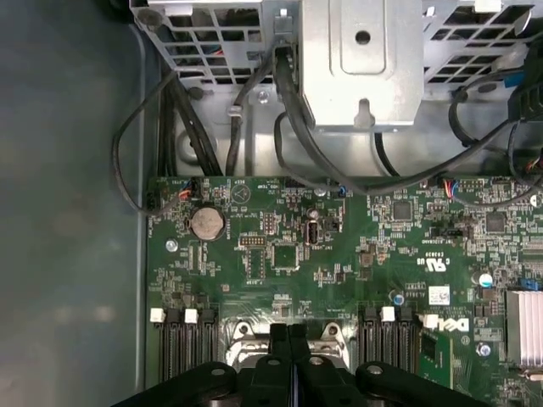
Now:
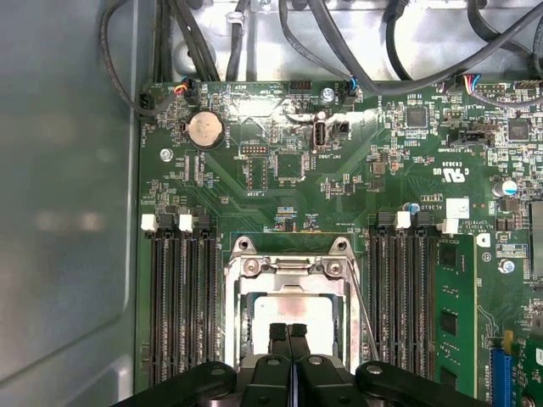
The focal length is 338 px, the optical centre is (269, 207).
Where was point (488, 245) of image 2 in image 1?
[467, 329]
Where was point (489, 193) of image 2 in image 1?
[467, 281]
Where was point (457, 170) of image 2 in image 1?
[439, 260]
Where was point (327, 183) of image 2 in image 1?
[320, 273]
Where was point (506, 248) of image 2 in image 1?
[484, 332]
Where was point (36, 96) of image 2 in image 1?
[61, 246]
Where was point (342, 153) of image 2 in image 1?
[333, 245]
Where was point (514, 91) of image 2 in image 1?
[491, 187]
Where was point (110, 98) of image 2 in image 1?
[121, 207]
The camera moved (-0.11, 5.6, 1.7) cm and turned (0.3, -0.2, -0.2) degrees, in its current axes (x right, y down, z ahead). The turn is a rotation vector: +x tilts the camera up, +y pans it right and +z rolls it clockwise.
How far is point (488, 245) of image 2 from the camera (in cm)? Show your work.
Same point in image 1: (467, 329)
Lens distortion: small
With the camera's turn undone = (467, 329) rotated by (-0.3, 0.2, 0.2) degrees = (469, 332)
Shift in y = 332 − 245 = 87 px
Pixels from centre = 332 − 207 = 125 px
Depth = (focal length × move down − pixels from centre × move ahead) / shift = (338 × 5.6 − 125 × 1.7) / 87 = (1892.8 − 212.5) / 87 = 1680.3 / 87 = 19.3 cm
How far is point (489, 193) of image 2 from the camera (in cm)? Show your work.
Same point in image 1: (467, 281)
Lens distortion: small
With the camera's turn undone = (467, 281) rotated by (-0.3, 0.2, 0.2) degrees = (469, 284)
Shift in y = 284 − 193 = 91 px
Pixels from centre = 284 − 207 = 77 px
Depth = (focal length × move down − pixels from centre × move ahead) / shift = (338 × 5.6 − 77 × 1.7) / 91 = (1892.8 − 130.9) / 91 = 1761.9 / 91 = 19.4 cm
